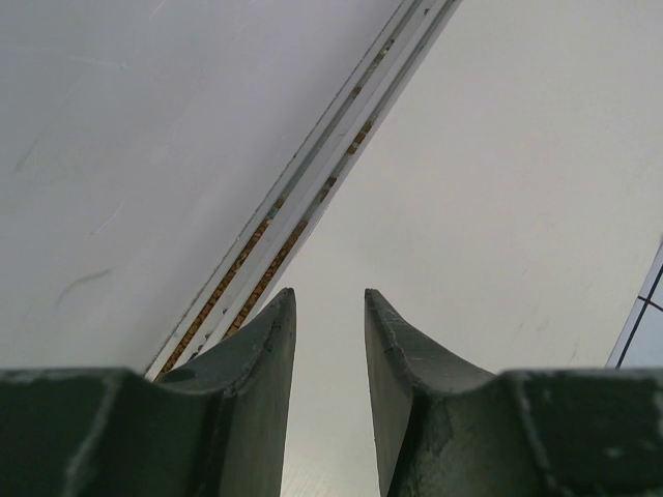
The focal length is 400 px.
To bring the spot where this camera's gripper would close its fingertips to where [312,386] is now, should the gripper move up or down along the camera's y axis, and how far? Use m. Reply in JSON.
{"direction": "down", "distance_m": 0.095}

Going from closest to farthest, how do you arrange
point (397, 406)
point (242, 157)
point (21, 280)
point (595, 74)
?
point (397, 406), point (21, 280), point (242, 157), point (595, 74)

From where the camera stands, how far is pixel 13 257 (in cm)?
18.5

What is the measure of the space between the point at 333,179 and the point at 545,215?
200 millimetres

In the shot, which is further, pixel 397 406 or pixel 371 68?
pixel 371 68

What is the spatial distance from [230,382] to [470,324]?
0.309 meters

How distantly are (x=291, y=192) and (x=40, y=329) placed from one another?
0.255 metres

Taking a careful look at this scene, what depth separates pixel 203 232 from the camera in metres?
0.345

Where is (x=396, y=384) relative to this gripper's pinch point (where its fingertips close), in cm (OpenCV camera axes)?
(1.3, 0.6, -7.7)

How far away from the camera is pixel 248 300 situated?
37.2 cm

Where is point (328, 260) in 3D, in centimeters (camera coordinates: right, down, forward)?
(-0.5, 1.0, 35.8)

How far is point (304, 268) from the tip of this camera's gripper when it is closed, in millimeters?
209

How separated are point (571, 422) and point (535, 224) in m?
0.370

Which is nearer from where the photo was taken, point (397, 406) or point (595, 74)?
point (397, 406)

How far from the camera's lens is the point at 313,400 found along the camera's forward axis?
1.088 feet

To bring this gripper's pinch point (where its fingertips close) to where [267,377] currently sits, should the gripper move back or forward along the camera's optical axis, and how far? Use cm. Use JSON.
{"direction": "back", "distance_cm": 6.5}

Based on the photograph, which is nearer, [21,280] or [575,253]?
[21,280]

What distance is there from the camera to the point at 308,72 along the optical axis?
35.4 cm

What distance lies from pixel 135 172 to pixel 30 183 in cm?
6.0

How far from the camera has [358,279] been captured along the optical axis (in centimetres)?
35.4

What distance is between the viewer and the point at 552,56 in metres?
0.402

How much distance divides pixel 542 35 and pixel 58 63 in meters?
0.434

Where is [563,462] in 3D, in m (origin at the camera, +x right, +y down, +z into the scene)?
(0.017, 0.016, 0.030)

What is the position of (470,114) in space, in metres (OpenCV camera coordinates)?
(0.132, -0.131, 0.389)

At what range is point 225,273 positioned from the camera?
408 millimetres

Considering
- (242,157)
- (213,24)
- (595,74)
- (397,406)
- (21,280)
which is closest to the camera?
(397,406)

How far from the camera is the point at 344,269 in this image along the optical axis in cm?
35.6
